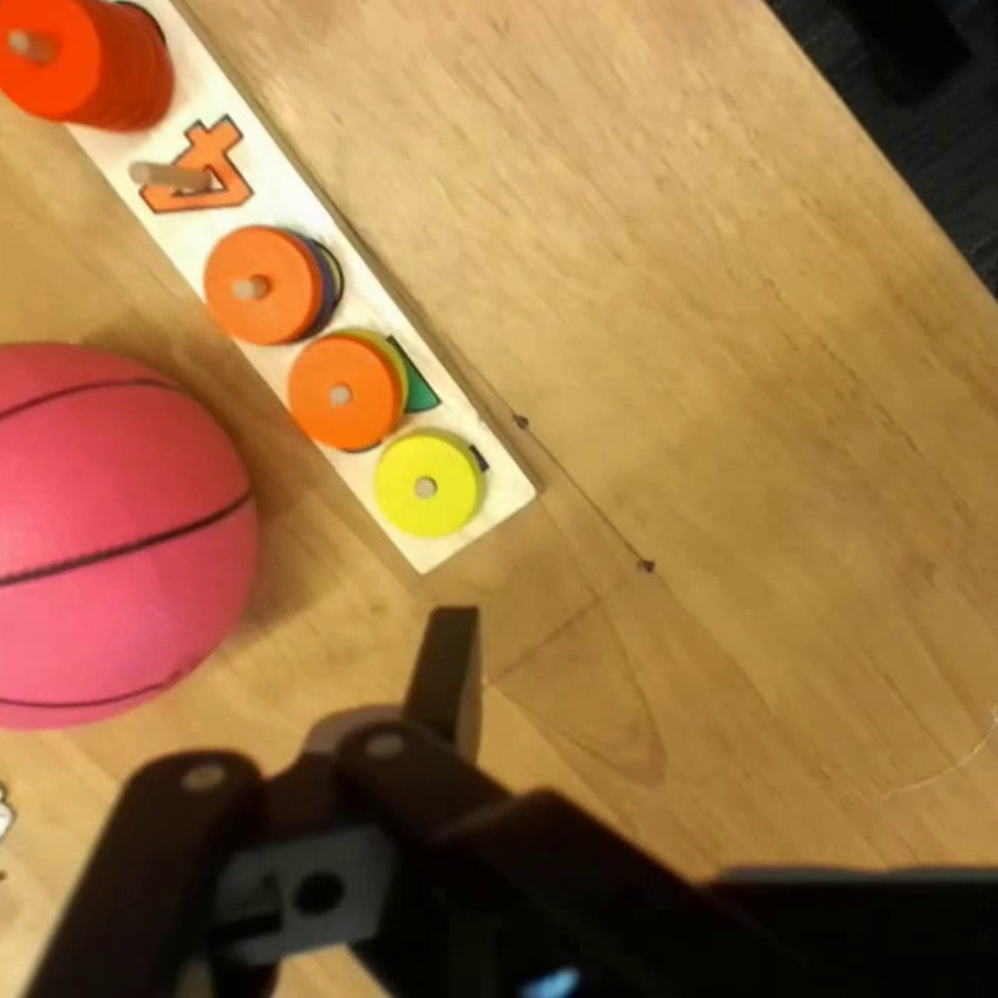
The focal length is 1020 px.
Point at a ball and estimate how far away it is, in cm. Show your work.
Location: (42, 508)
Edge pixels: (39, 344), (39, 727)
Apparent size = 727 - 344 = 383 px
Real size ≈ 10.7 cm
Distance from the camera = focal length × real size / apparent size = 1020 × 10.7 / 383 = 28.5 cm
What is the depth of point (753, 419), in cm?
34.2
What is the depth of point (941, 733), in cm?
36.7
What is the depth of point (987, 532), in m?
0.344
